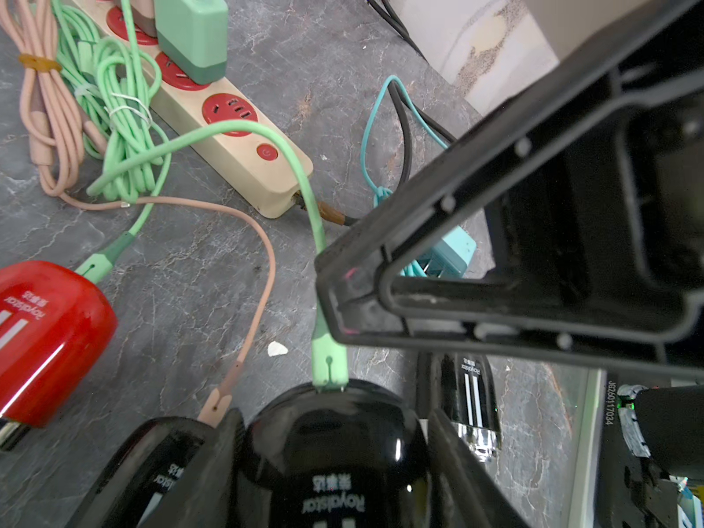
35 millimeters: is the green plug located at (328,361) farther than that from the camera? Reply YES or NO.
YES
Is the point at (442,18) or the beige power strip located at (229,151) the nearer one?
the beige power strip located at (229,151)
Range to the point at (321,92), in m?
0.302 meters
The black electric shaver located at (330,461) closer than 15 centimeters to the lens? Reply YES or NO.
YES
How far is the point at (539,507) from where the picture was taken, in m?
0.216 meters
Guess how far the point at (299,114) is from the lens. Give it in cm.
27.6 centimeters
